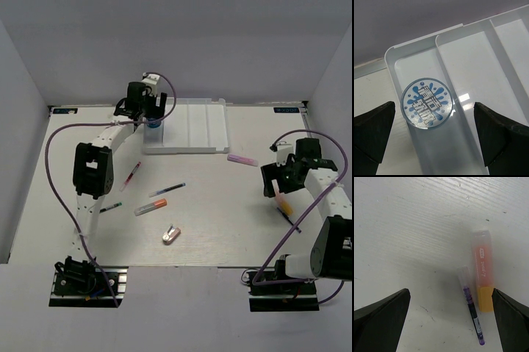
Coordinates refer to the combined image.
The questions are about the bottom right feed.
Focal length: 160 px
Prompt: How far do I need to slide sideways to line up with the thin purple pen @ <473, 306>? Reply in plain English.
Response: 2.9 centimeters to the right to line up with the thin purple pen @ <473, 306>.

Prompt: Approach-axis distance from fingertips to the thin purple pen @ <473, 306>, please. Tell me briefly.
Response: Approx. 3.0 centimeters.

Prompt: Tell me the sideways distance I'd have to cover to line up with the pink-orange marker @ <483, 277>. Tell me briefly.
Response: About 4.1 centimeters to the right.

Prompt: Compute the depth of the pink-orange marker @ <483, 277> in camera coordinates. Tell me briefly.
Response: 20.9 centimeters.

